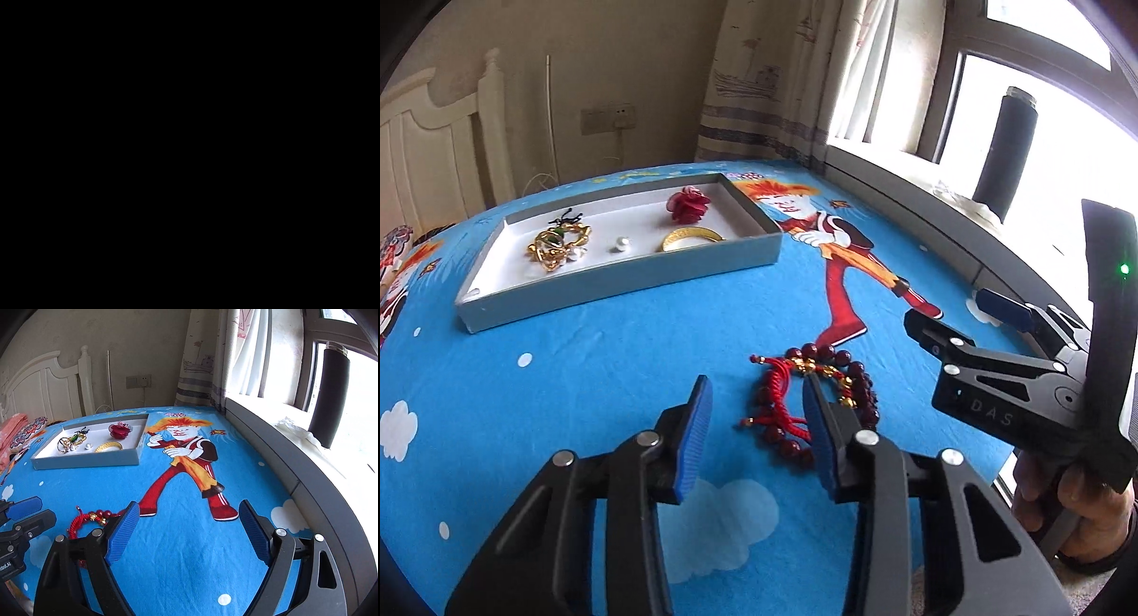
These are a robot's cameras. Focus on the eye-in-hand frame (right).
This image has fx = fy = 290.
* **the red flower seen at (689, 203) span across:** 4.1 centimetres
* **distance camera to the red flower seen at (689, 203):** 26.9 centimetres
